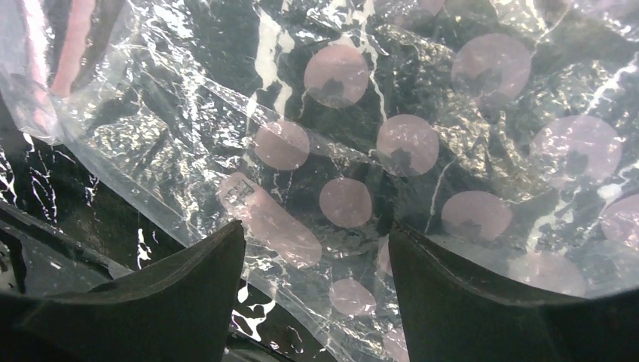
Pixel (162, 146) has a depth from the camera of 18.0cm.
Along the camera's viewing axis, pixel (8, 222) is 27.2cm out.
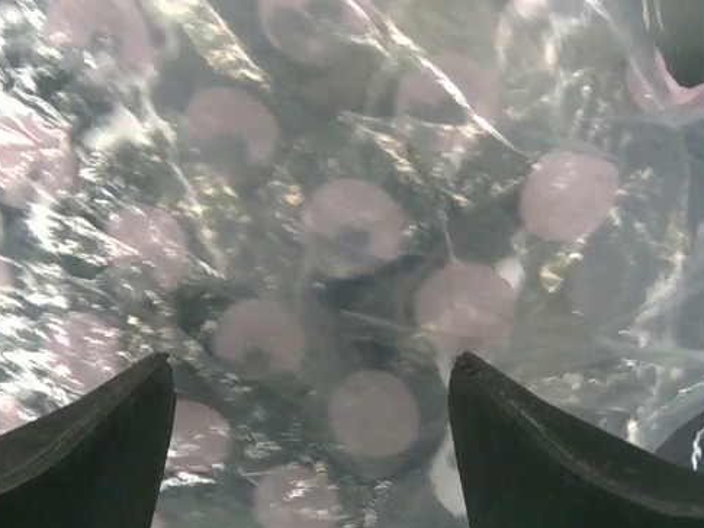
Pixel (662, 401) has a depth from the camera of 18.2cm.
Along the camera's viewing axis, pixel (651, 153) is 16.6cm out.
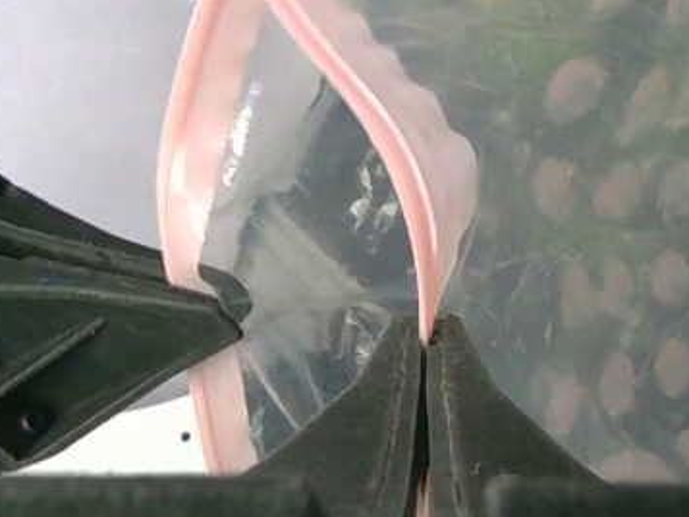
Pixel (49, 398) has a depth from the camera of 23.5cm.
Along the camera's viewing axis, pixel (110, 253) is 23.6cm out.
